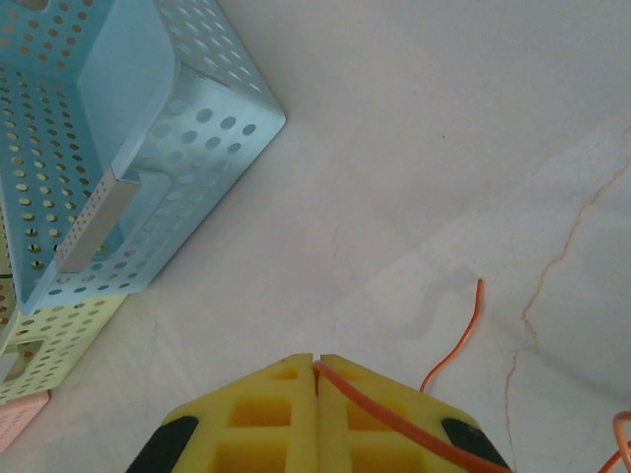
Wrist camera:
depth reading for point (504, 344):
15 centimetres
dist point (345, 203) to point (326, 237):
2 centimetres
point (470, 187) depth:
16 centimetres
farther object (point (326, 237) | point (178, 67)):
point (326, 237)
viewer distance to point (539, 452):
14 centimetres
